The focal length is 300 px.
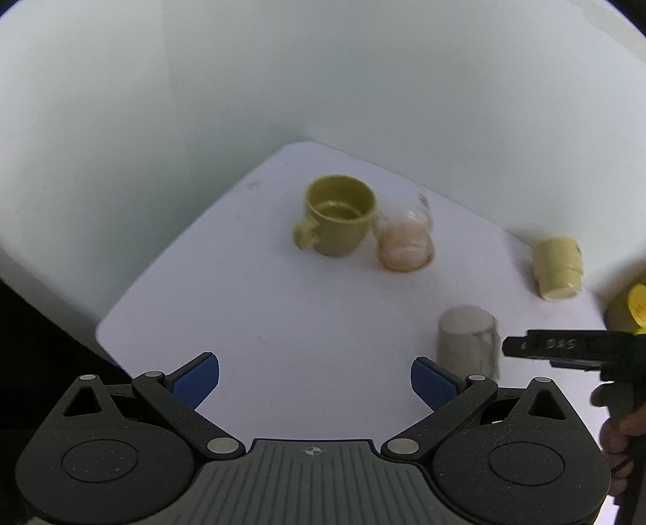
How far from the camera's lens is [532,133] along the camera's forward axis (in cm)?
31.6

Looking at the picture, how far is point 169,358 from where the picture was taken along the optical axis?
30.9cm

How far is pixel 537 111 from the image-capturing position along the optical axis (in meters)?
0.287

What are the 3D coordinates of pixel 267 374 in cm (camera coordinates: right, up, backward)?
(-5.0, -9.9, -30.9)

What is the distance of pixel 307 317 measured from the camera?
1.149 ft

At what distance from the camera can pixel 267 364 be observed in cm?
31.6

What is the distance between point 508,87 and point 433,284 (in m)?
0.307

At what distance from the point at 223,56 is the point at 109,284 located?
2.107 ft

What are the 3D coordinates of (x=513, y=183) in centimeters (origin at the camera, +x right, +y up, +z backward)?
(32.1, 15.8, -39.5)

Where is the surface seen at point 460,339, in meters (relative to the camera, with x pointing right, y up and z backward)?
(0.158, -0.063, -0.298)

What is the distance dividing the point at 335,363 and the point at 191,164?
2.266 feet

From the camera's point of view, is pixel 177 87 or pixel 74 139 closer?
pixel 74 139

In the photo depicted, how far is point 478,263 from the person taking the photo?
0.415 metres

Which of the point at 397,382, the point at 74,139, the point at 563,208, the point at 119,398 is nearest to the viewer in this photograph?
the point at 119,398

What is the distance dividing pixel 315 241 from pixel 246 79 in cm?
38.4

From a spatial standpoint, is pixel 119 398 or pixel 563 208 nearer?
pixel 119 398

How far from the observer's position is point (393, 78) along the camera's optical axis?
373mm

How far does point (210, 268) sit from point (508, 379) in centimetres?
41.2

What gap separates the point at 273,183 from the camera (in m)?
0.472

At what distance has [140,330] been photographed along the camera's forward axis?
322mm

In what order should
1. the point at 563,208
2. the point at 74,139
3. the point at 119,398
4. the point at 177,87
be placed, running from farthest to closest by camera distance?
the point at 177,87 > the point at 74,139 > the point at 563,208 > the point at 119,398

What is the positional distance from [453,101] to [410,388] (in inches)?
15.62
